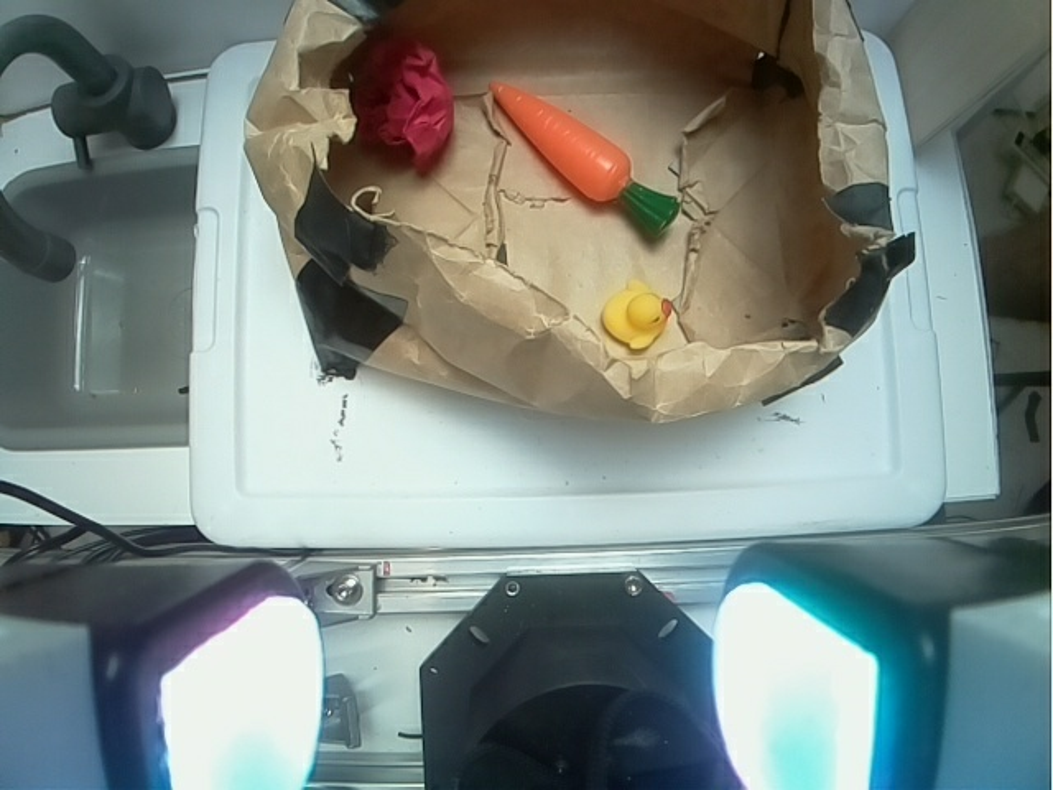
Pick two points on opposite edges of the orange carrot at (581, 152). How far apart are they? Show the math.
Actual span ≈ 3.0 cm
Endpoints: (561, 176), (600, 133)
Apparent span = √((600 − 561)² + (176 − 133)²) = 58 px
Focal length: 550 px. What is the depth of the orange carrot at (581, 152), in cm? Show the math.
Depth = focal length × actual span / apparent span = 550 × 3.0 / 58 = 28.4 cm
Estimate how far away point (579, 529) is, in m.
0.287
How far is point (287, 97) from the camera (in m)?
0.204
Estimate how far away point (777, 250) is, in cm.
29.5
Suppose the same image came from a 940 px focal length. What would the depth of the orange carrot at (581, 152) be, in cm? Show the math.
Depth = focal length × actual span / apparent span = 940 × 3.0 / 58 = 48.6 cm
